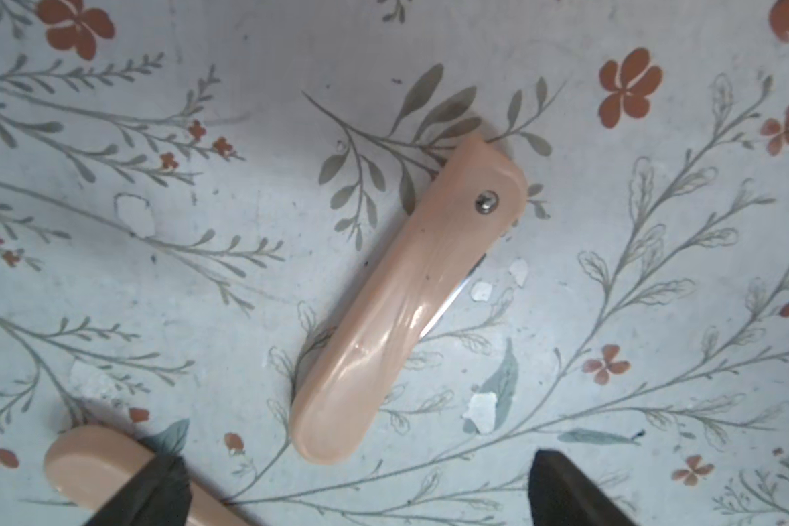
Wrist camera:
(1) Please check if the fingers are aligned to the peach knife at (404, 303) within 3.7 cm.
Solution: Yes.
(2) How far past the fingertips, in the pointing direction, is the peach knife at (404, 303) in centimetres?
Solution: 3.6 cm.
